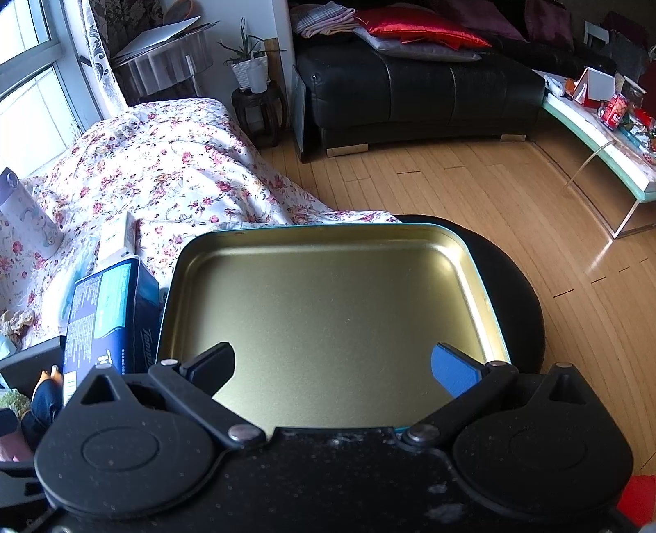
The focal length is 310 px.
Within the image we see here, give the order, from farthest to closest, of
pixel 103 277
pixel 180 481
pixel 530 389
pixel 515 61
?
pixel 515 61 → pixel 103 277 → pixel 530 389 → pixel 180 481

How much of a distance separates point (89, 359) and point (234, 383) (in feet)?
0.438

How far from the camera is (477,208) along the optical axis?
2.896 feet

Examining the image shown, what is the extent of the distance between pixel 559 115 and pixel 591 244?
55.7 centimetres

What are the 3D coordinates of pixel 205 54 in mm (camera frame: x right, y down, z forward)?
(-417, -688, 731)

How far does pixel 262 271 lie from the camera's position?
0.303 metres

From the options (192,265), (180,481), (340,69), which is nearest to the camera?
(180,481)

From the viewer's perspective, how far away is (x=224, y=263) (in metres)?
0.305

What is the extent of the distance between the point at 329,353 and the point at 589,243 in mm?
1020

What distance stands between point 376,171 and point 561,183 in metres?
0.766

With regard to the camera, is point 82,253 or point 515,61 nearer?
point 82,253

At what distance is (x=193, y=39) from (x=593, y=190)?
5.123ft

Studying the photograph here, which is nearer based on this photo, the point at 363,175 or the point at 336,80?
the point at 336,80

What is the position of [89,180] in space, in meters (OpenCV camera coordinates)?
(-0.494, -0.181, 0.448)

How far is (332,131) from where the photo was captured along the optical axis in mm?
968

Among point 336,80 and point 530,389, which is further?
point 336,80

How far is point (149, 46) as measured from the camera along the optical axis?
582 millimetres

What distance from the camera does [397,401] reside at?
0.769 feet

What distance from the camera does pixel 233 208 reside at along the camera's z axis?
38.3 centimetres

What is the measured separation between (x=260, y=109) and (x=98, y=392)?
118.7 cm

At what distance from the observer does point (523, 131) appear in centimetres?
106.6

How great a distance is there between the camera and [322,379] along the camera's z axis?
0.805ft

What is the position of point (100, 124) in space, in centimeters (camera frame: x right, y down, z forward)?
(-63.3, -39.1, 57.1)
